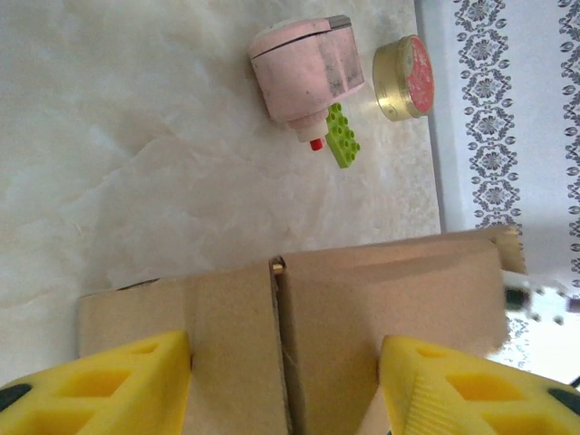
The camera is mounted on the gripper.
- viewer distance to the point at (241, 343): 8.2cm
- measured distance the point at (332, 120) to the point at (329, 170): 4.8cm
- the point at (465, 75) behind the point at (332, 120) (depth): 25.1cm
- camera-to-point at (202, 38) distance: 24.3cm
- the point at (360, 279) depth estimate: 9.4cm
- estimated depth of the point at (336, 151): 35.5cm
